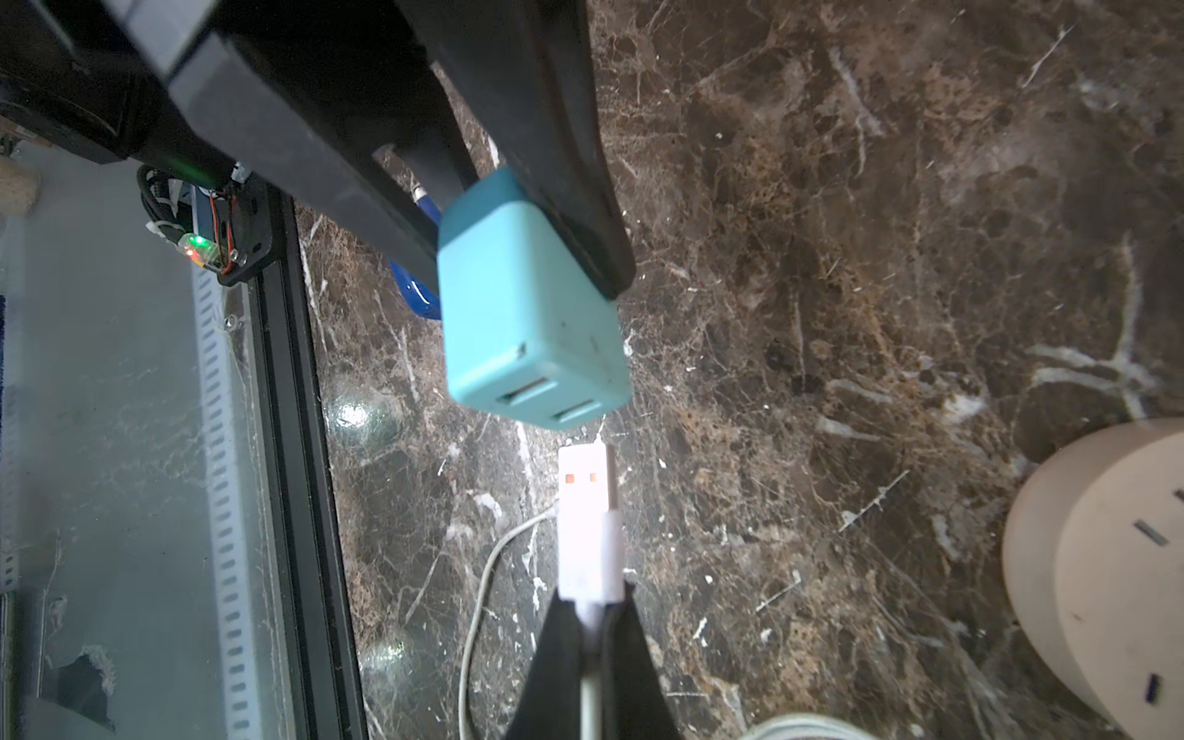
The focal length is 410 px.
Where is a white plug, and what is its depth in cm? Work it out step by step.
Location: (589, 538)
Opposite edges: (557, 547), (623, 545)
Apparent span = sqrt((623 - 557)**2 + (547 - 545)**2) = 66 px
True span ~ 1.3 cm
Distance from the camera = focal length * true span / apparent span = 410 * 1.3 / 66 = 8.1 cm
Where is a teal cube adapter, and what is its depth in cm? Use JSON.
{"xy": [536, 365], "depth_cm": 7.3}
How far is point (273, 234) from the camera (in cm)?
31.8
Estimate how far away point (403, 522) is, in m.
0.255
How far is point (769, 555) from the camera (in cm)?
18.0
